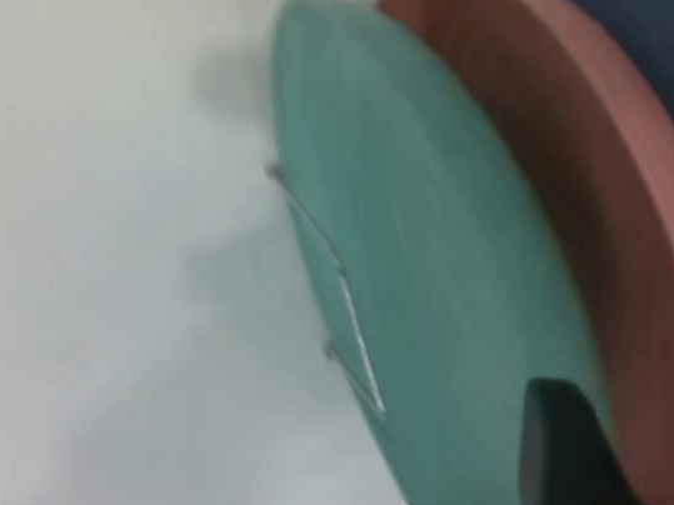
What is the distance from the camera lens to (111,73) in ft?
1.048

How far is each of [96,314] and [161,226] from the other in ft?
0.157

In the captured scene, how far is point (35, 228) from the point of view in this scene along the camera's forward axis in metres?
0.325

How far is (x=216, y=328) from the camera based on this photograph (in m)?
0.350

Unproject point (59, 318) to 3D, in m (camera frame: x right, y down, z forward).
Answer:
(-0.120, 0.029, 0.335)

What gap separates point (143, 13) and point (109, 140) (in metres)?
0.055

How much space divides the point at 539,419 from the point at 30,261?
27.0 centimetres

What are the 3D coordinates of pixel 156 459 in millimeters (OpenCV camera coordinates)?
(-83, 96, 356)

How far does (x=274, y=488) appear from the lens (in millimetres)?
371

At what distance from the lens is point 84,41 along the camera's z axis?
315 mm

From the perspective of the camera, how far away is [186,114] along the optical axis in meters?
0.329

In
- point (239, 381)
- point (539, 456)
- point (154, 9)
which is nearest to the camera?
point (539, 456)

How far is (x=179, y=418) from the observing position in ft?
1.164

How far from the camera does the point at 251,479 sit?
0.368m

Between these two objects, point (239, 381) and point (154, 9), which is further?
point (239, 381)

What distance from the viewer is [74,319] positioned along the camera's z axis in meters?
0.336

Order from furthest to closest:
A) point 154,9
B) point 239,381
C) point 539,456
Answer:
point 239,381, point 154,9, point 539,456

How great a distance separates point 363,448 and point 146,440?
0.339 feet

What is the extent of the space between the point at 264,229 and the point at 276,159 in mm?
33

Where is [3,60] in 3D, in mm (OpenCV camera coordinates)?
(-134, -77, 310)

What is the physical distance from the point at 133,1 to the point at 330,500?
0.813ft

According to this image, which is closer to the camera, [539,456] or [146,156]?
[539,456]

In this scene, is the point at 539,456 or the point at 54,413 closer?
the point at 539,456
